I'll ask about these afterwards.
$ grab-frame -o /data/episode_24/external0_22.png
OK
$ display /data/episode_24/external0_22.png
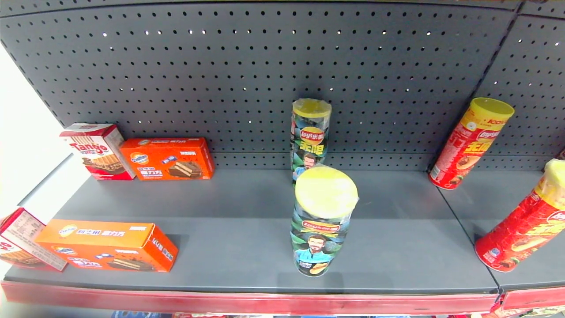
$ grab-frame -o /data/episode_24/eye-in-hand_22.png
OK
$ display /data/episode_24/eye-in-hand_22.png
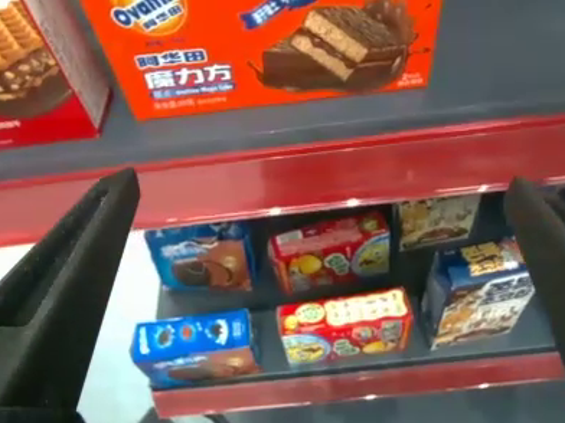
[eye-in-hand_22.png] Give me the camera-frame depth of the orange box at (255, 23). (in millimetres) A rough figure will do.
Roughly 246 millimetres.

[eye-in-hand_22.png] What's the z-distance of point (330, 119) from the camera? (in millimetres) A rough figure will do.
273 millimetres.

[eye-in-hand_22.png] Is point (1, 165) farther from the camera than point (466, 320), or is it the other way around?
Point (466, 320), I'd say.

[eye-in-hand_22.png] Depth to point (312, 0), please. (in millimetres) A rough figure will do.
238 millimetres from the camera.

